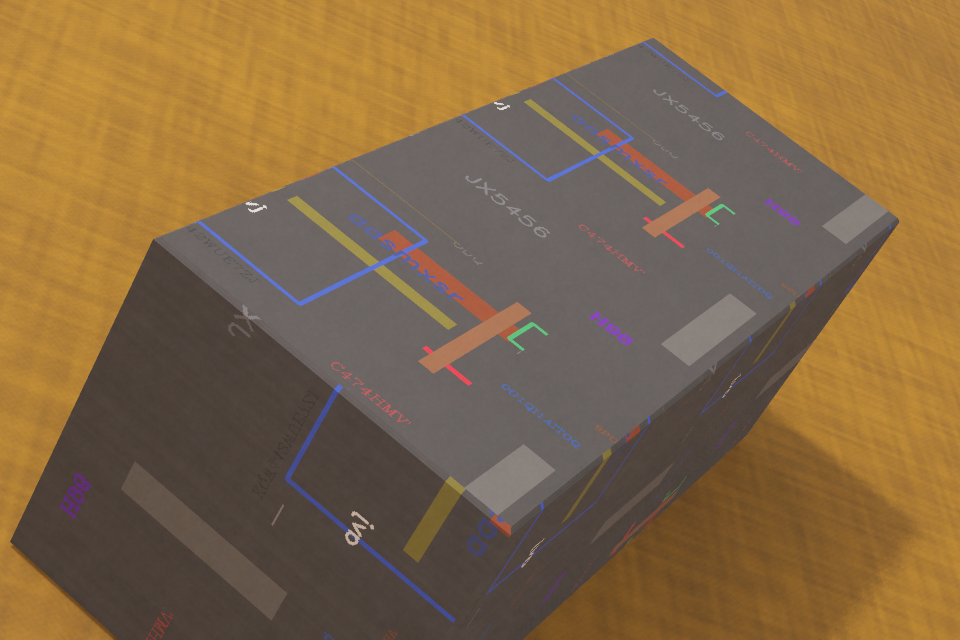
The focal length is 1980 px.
Between point (506, 238) and the box at pixel (446, 366), the distance is 5.0cm.
Between point (548, 73) and point (886, 173), the distance is 14.0cm.
Between point (228, 621) and point (709, 119), the distance is 18.5cm.
Between point (641, 61) and point (568, 374), the distance is 14.4cm.
The range from the camera to the box at pixel (446, 366) is 32.6cm.
